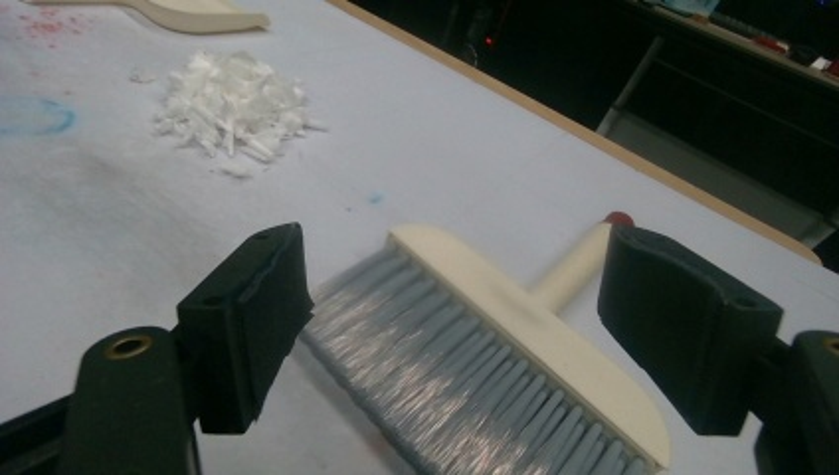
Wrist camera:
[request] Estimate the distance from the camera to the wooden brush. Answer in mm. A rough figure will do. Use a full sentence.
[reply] Seen from the camera, the wooden brush lies at a depth of 197 mm.
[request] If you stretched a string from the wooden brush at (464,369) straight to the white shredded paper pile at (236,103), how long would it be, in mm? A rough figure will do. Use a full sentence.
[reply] The distance of the wooden brush at (464,369) from the white shredded paper pile at (236,103) is about 246 mm.
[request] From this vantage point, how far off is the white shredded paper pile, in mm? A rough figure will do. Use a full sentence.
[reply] The estimated depth of the white shredded paper pile from the camera is 309 mm.
